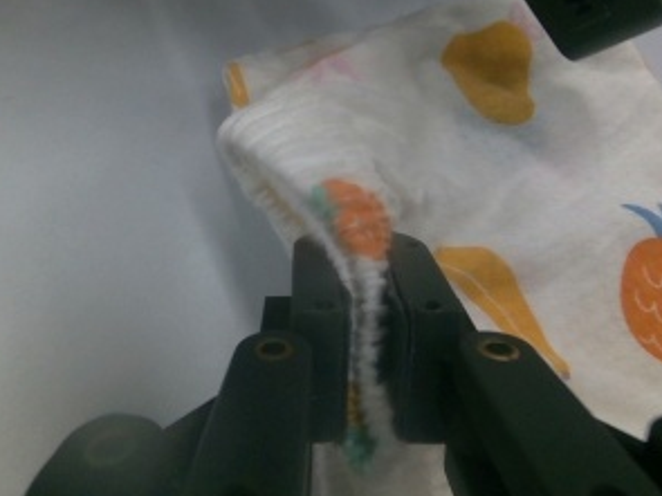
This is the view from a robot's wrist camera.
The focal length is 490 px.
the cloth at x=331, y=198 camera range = 93mm.
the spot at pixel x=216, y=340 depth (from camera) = 119mm.
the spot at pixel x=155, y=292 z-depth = 122mm.
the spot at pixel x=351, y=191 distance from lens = 94mm.
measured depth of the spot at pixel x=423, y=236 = 114mm.
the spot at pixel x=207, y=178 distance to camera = 137mm.
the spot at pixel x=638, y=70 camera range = 152mm.
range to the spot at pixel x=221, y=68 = 153mm.
